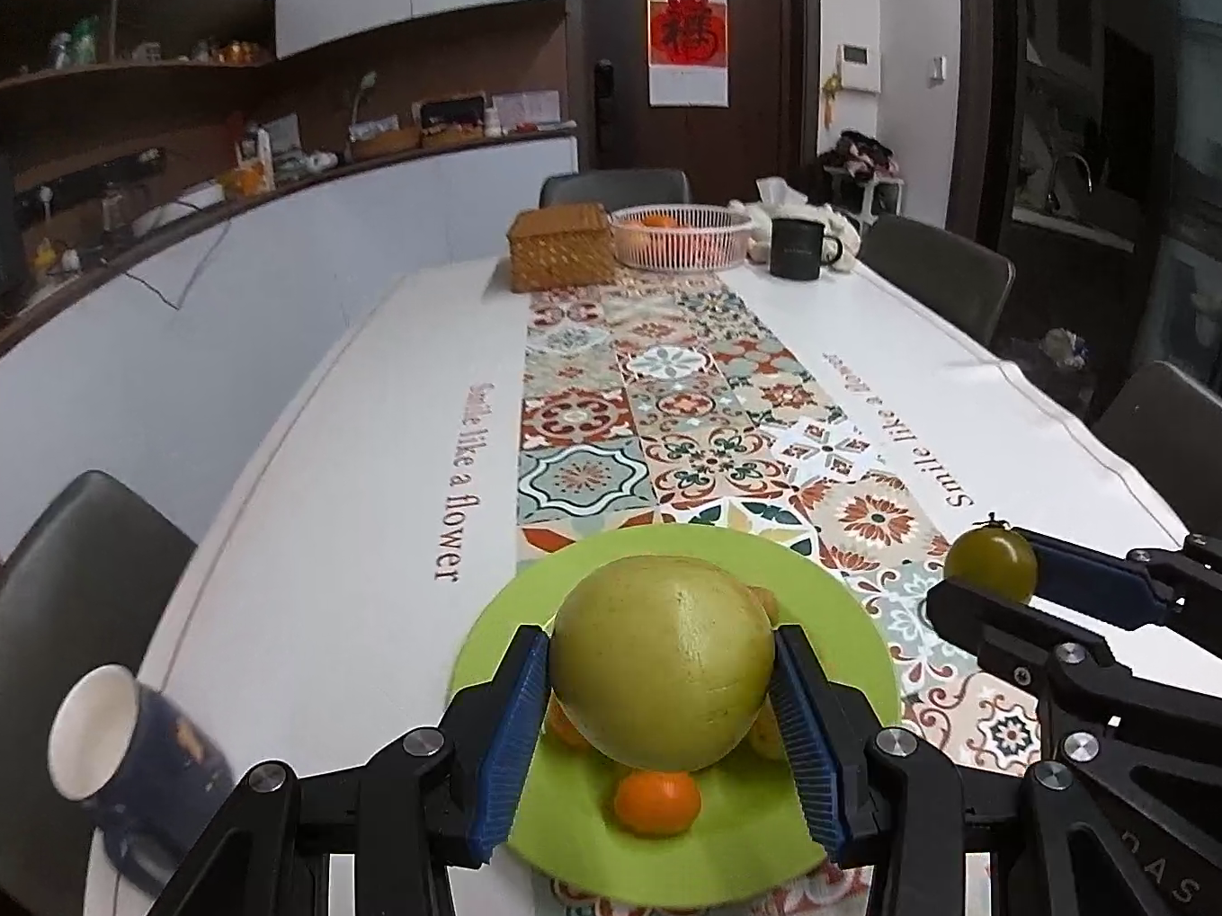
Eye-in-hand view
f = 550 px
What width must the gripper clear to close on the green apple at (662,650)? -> 0.044 m.
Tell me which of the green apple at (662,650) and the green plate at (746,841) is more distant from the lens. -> The green plate.
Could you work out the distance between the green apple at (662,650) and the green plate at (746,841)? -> 0.158 m.
